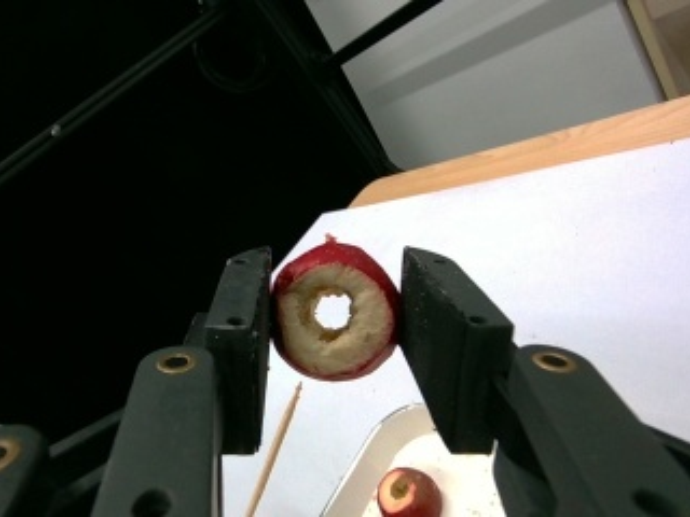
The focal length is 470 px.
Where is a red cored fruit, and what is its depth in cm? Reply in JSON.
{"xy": [399, 490], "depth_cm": 22.4}
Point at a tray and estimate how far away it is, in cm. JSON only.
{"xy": [404, 442], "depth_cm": 26.1}
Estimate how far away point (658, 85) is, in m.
1.381
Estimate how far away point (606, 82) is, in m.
1.454
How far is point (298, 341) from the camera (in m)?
0.085
